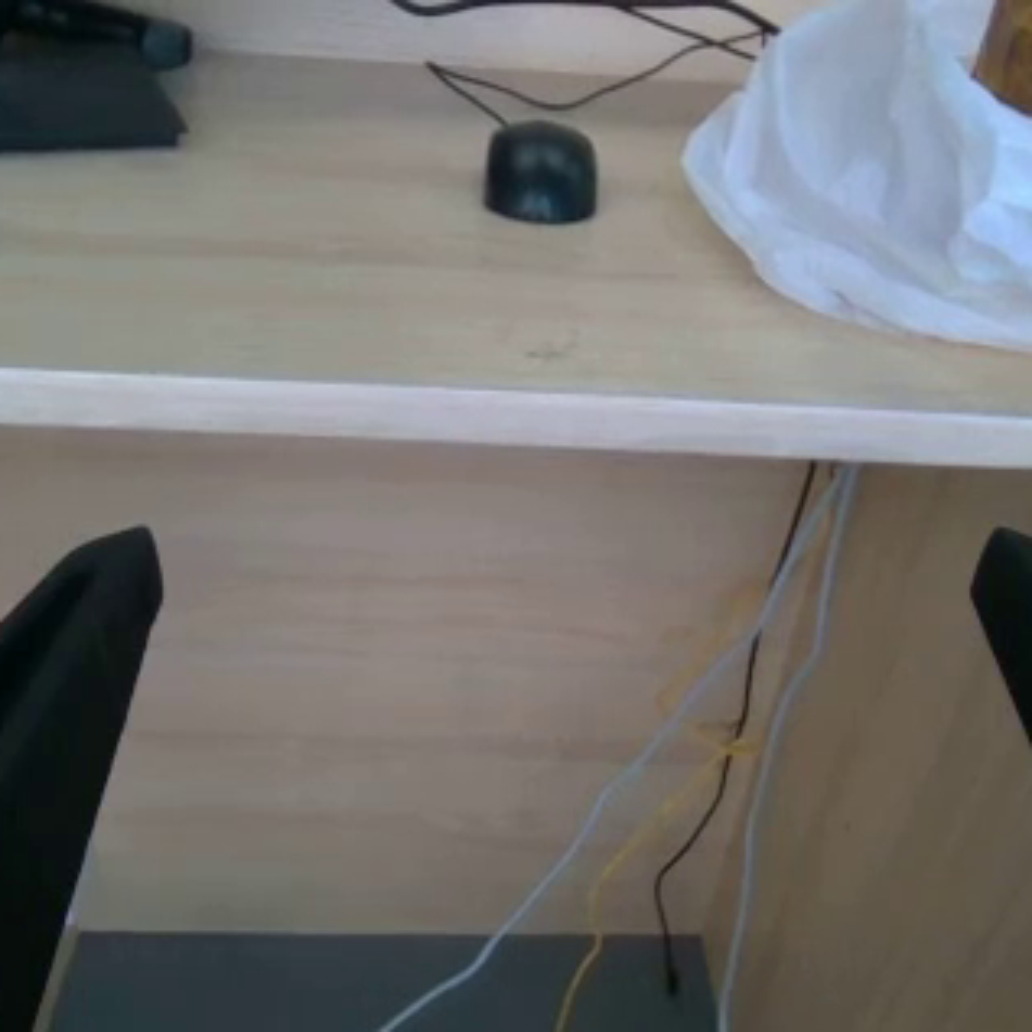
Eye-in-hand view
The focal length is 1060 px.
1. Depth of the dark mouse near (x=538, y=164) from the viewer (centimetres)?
Around 45.1 centimetres
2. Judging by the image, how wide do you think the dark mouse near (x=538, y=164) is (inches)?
Around 1.8 inches
